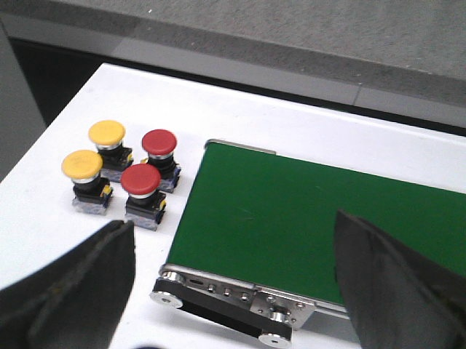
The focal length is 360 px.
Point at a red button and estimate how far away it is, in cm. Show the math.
Position in the image: (140, 179)
Opposite edges: (121, 179), (160, 179)
Apparent size = 160 − 121 = 39 px
Real size ≈ 3.7 cm
Depth = focal length × real size ÷ apparent size = 360 × 3.7 ÷ 39 = 34.2 cm
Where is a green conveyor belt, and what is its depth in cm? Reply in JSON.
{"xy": [258, 219], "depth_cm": 33.8}
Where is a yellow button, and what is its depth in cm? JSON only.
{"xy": [83, 163], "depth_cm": 35.5}
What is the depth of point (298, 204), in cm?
35.4
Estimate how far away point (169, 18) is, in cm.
52.4
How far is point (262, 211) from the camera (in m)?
0.34
